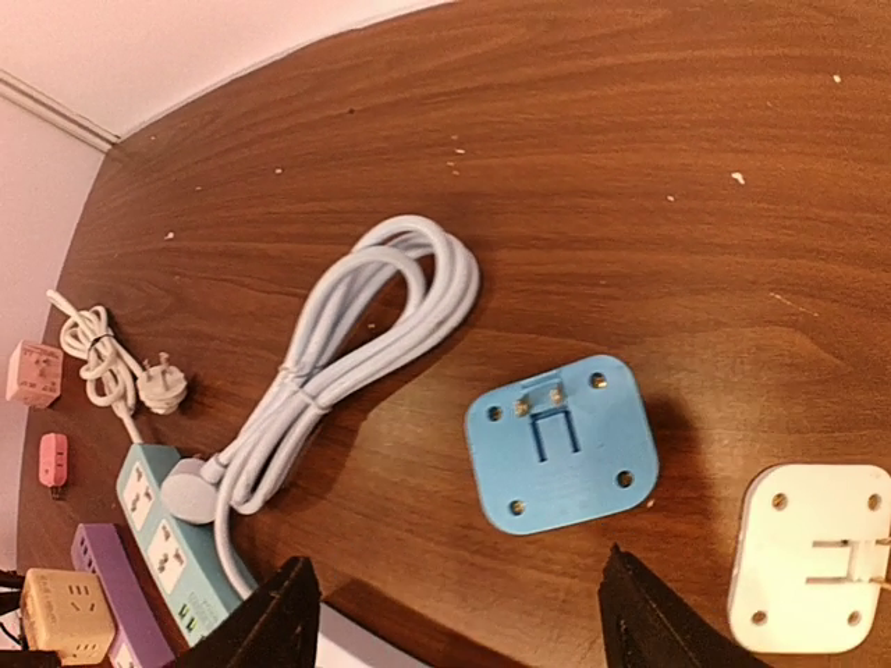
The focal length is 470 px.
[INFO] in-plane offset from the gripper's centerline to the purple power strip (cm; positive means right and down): -22, +21
